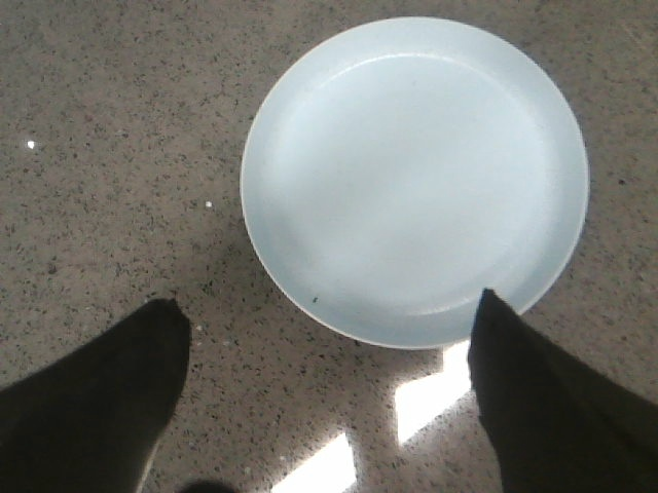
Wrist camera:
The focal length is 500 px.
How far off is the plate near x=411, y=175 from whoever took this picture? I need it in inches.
11.4 in.
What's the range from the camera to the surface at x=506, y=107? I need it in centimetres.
28.8 cm.
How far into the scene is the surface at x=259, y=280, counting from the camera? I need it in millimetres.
288 mm.
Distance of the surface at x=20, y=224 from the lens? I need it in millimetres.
302 mm.
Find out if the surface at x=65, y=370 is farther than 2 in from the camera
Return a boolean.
True
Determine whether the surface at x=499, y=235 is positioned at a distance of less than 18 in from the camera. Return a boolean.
True
